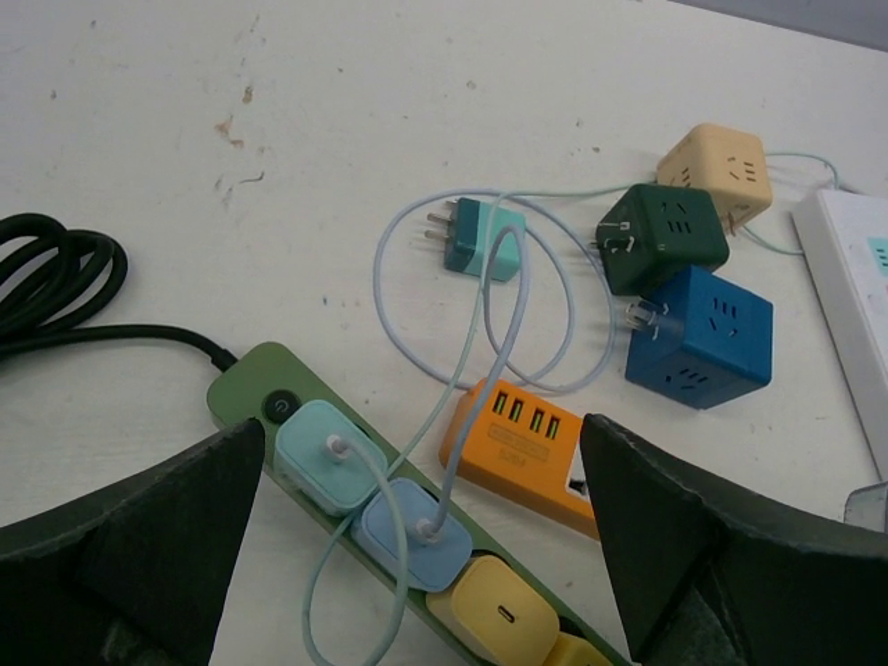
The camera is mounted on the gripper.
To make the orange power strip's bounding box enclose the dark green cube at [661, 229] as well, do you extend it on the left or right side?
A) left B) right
B) right
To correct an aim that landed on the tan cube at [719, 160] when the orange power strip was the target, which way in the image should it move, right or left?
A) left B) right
A) left
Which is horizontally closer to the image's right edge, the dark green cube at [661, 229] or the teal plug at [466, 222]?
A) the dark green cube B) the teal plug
A) the dark green cube
